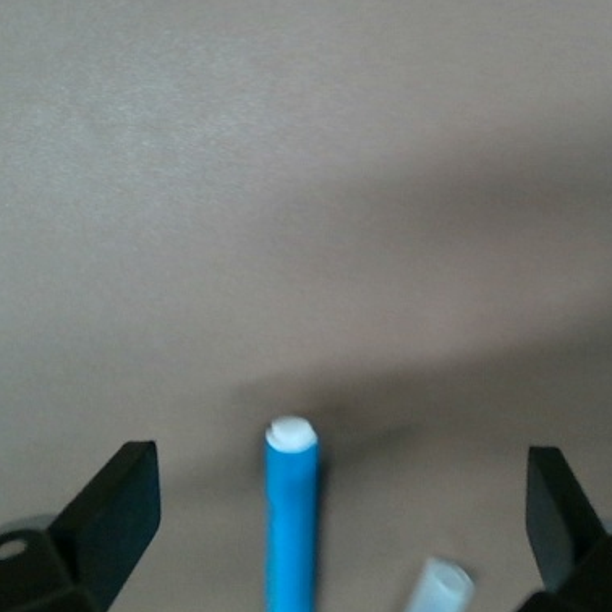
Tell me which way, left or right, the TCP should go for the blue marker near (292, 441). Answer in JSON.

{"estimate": "left"}

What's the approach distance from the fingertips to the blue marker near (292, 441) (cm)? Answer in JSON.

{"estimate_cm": 3.0}

